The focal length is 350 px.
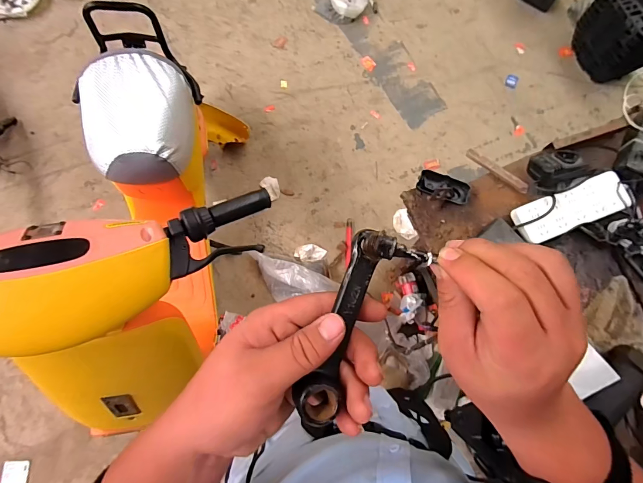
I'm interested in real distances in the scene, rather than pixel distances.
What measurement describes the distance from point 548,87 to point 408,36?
30.30 inches

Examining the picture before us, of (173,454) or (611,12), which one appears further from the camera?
(611,12)

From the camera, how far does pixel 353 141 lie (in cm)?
166.8

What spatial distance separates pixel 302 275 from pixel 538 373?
1177 millimetres

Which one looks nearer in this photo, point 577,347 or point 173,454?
point 577,347

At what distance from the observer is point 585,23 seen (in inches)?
67.15

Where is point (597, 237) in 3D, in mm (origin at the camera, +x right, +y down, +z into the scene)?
(594, -8, 752)

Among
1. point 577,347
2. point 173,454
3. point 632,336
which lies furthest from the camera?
point 632,336

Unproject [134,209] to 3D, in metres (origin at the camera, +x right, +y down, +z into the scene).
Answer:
(-0.626, -0.107, 1.172)

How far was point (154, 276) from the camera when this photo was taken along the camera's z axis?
0.491 meters

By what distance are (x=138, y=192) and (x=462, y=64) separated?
65.48 inches

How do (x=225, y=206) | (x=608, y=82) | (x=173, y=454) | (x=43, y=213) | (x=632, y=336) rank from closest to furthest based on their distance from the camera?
(x=173, y=454) → (x=225, y=206) → (x=632, y=336) → (x=43, y=213) → (x=608, y=82)

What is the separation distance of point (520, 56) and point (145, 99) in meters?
1.888

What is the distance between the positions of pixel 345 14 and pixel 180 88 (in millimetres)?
1300

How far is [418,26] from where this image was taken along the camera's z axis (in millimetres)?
1904

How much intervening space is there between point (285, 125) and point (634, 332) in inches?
57.69

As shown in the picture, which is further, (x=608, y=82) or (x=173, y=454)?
(x=608, y=82)

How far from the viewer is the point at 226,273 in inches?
59.44

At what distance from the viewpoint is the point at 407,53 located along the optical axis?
183.8cm

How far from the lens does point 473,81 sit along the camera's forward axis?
1.790 m

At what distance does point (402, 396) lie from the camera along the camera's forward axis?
1.637ft

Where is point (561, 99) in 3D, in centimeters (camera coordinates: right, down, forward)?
(121.4, -71.6, 177.0)

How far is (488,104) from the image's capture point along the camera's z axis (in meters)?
1.761
